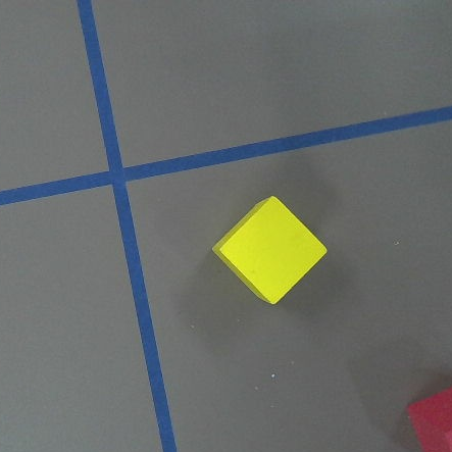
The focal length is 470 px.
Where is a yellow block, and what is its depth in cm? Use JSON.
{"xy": [269, 249], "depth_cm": 29.6}
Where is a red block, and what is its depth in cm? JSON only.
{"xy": [451, 420], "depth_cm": 30.9}
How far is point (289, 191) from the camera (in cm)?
34.5
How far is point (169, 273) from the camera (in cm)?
34.5
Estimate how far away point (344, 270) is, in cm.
34.7
